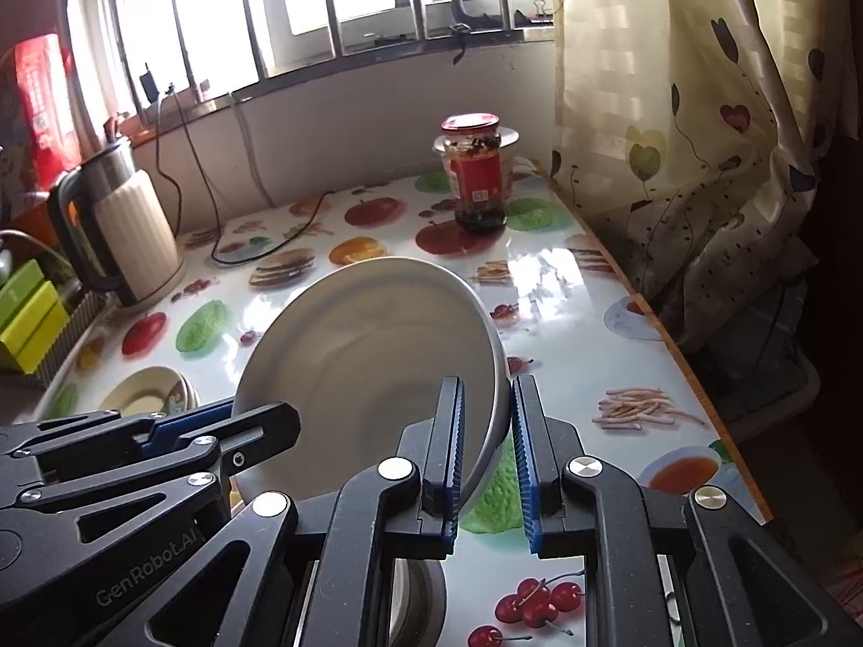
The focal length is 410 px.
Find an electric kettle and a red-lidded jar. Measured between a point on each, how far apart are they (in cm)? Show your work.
Electric kettle: at (141, 248), depth ≈ 42.6 cm
Red-lidded jar: at (473, 135), depth ≈ 42.0 cm
Gap in the image plane ≈ 48.2 cm
Depth gap = 42.6 - 42.0 = 0.6 cm
Straight-line distance = sqrt(gap in the image plane^2 + depth gap^2) = sqrt(48.2^2 + 0.6^2) = 48.2 cm
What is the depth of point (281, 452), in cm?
14.1
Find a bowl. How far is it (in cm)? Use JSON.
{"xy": [362, 351], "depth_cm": 16.5}
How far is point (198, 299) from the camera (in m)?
0.447
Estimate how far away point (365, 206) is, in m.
0.598
